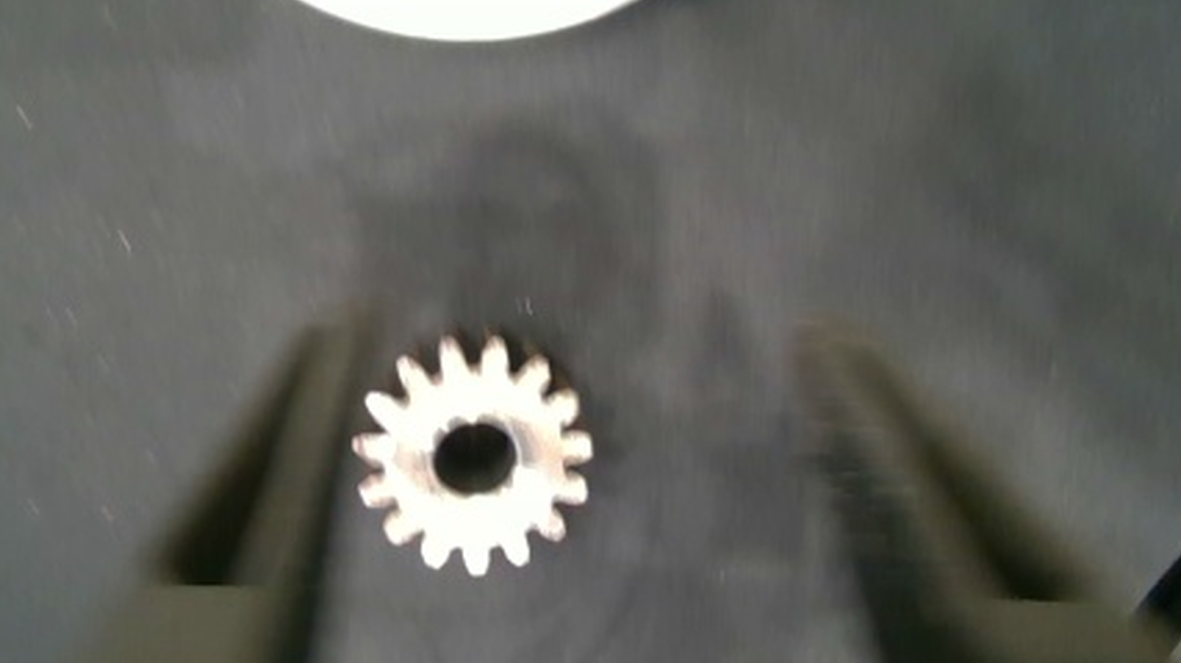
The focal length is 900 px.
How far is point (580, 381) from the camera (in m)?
0.18
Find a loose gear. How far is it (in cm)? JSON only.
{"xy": [472, 453], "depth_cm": 17.8}
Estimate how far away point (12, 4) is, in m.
0.16
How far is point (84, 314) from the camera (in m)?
0.17
